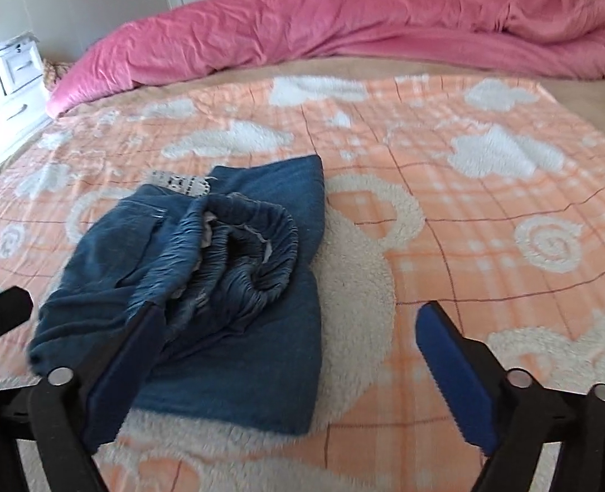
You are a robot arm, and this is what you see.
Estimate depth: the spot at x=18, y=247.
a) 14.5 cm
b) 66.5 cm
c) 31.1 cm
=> c
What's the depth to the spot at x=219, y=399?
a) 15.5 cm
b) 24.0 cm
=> a
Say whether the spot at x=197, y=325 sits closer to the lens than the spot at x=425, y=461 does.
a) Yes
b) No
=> b
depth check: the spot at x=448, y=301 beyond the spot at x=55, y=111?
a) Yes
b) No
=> b
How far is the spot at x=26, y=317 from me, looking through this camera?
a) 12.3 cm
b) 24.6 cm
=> a
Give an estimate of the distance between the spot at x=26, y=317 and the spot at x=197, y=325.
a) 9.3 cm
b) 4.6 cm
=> a
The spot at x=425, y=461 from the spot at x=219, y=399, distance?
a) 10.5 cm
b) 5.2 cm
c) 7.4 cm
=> a
